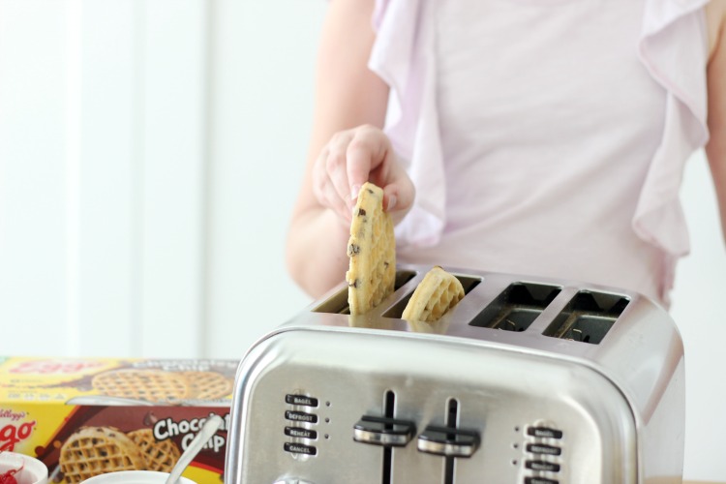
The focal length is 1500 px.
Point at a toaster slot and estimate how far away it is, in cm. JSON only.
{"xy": [342, 296], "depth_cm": 115.5}
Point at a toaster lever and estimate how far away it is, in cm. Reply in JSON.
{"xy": [383, 431], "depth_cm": 100.1}
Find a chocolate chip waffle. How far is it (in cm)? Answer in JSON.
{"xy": [370, 252], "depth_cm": 106.7}
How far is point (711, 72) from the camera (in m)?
1.628
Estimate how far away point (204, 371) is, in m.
1.318
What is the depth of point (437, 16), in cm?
163.2
